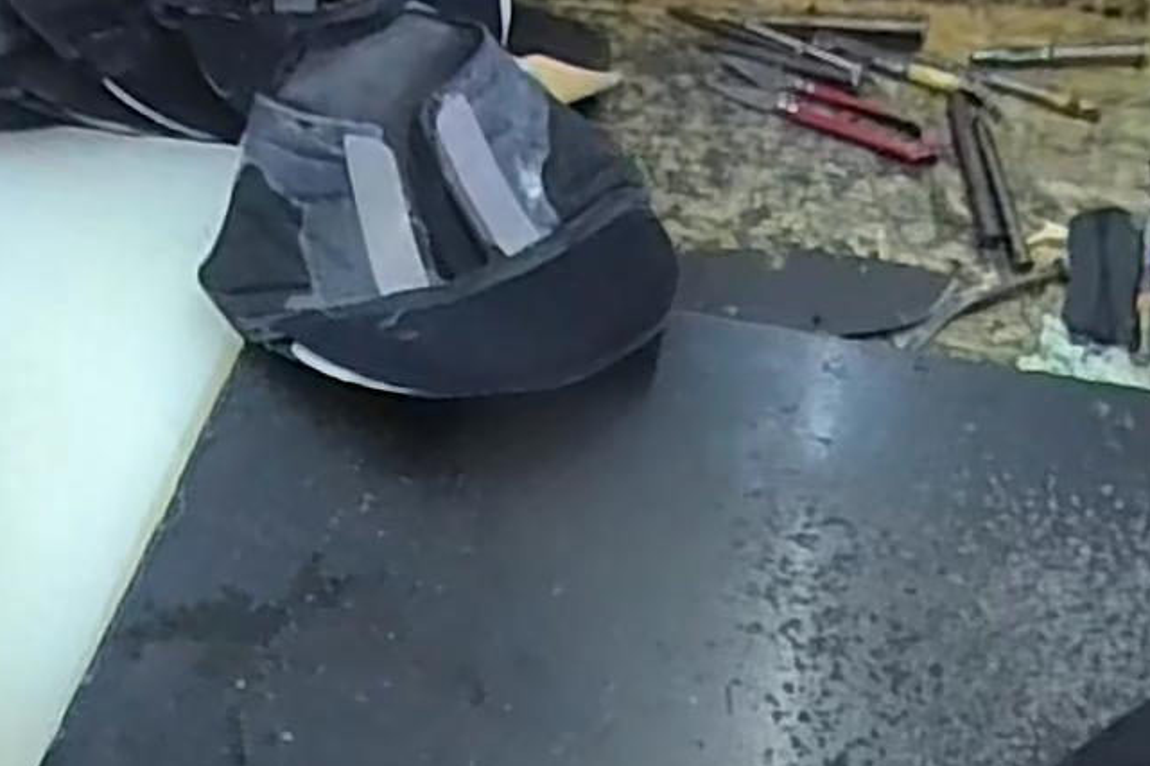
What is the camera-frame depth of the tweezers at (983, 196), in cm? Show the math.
Opposite edges: (961, 96), (1012, 271)
Actual size parallel to the image plane ≈ 7.9 cm
Apparent size = sqrt((1012 - 961)^2 + (271 - 96)^2) = 182 px
Focal length ≈ 1210 px
Depth = focal length * actual size / apparent size = 1210 * 7.9 / 182 = 52.5 cm
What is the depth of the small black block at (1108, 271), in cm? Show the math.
Opposite edges: (1107, 207), (1100, 345)
Actual size parallel to the image plane ≈ 5.8 cm
Apparent size = sqrt((1107 - 1100)^2 + (345 - 207)^2) = 138 px
Depth = focal length * actual size / apparent size = 1210 * 5.8 / 138 = 50.9 cm
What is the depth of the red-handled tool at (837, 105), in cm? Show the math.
Opposite edges: (715, 78), (938, 158)
Actual size parallel to the image plane ≈ 11.2 cm
Apparent size = sqrt((938 - 715)^2 + (158 - 78)^2) = 237 px
Depth = focal length * actual size / apparent size = 1210 * 11.2 / 237 = 57.2 cm
